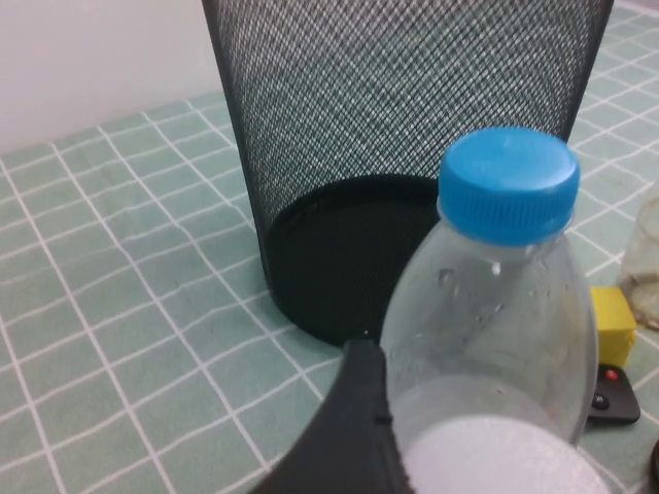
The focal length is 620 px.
From the viewpoint of this shot, is pixel (325, 355) under 26 inches away?
(A) Yes (B) No
(A) Yes

Could you tell me how far apart pixel (347, 39) and pixel (158, 448) really are?
(A) 4.5 inches (B) 9.3 inches
(B) 9.3 inches

What's the depth of pixel (347, 39) in this frame?
(A) 6.2 inches (B) 18.3 inches (C) 10.7 inches (D) 3.6 inches
(C) 10.7 inches

How far from the camera would you say pixel (119, 228) is?
(A) 38.1 inches (B) 19.7 inches (C) 10.2 inches (D) 73.4 inches
(B) 19.7 inches

How far is pixel (451, 281) from where the picture was taken?
(A) 6.2 inches (B) 3.3 inches (C) 1.8 inches
(A) 6.2 inches

